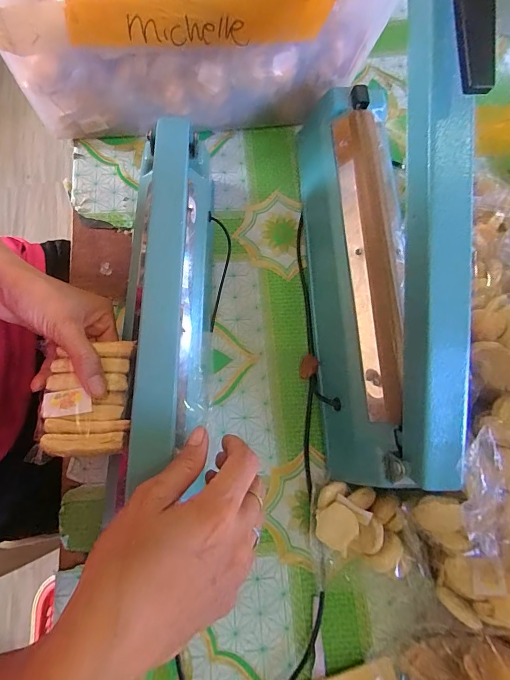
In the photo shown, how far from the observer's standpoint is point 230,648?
0.34 m

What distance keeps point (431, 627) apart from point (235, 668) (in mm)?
160

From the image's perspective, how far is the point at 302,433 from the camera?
396 millimetres

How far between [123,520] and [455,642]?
284 millimetres

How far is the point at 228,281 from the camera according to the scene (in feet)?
1.35

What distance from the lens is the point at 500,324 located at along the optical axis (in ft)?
1.16

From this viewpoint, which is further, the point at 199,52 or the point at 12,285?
the point at 199,52

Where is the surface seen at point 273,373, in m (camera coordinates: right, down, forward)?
(0.014, 0.031, 0.401)

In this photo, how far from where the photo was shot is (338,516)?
0.36m

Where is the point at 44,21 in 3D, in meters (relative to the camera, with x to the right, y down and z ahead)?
(-0.176, -0.267, 0.256)

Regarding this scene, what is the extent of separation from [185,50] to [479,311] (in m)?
0.36

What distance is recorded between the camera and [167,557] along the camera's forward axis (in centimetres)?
18.5

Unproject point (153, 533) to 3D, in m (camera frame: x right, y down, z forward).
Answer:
(-0.054, 0.095, 0.192)

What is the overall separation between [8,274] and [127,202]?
196 millimetres

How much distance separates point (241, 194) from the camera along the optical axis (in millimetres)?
434

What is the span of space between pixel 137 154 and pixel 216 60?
0.466 ft

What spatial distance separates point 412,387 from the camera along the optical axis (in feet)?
1.03

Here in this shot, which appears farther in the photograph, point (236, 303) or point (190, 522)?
point (236, 303)

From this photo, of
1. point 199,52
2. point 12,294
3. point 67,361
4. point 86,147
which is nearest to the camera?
point 12,294

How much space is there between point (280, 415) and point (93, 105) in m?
0.39

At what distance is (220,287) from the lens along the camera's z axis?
0.41 metres

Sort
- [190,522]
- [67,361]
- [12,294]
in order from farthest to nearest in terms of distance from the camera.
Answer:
[67,361]
[12,294]
[190,522]

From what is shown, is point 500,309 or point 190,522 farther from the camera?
point 500,309
